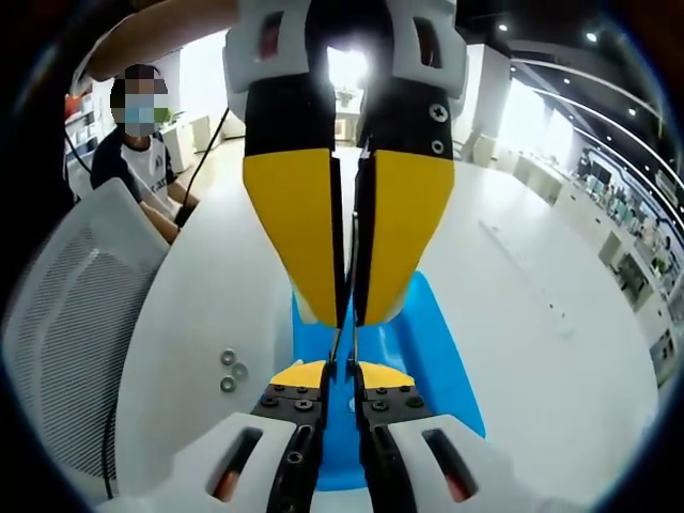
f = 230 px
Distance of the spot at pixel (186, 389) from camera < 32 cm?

yes

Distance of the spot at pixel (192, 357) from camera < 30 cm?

yes

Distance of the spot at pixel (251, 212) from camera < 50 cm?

yes

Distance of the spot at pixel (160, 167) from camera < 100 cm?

yes

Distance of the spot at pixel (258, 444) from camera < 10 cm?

yes

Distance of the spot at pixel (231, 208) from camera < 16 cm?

no

